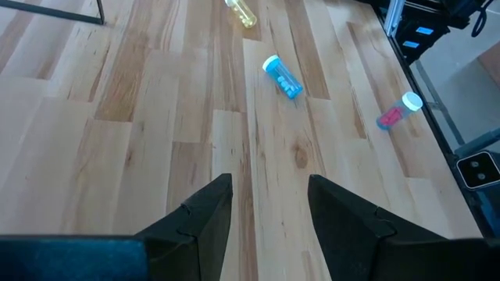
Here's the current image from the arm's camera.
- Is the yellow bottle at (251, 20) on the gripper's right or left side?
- That's left.
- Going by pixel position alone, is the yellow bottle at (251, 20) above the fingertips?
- Yes.
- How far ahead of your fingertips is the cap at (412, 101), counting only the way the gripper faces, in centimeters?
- 24 centimeters.
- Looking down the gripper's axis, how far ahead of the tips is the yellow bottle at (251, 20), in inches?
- 14 inches forward.
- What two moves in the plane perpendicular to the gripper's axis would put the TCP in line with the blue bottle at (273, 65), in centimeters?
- It's 2 centimeters right and 4 centimeters up.
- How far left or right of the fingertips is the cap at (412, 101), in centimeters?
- Maybe 21 centimeters right.
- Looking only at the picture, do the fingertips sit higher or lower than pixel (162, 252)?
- The fingertips are higher in the picture.
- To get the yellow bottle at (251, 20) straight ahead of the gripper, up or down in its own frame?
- It's up.
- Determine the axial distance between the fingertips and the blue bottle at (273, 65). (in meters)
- 0.28 meters along the approach axis.
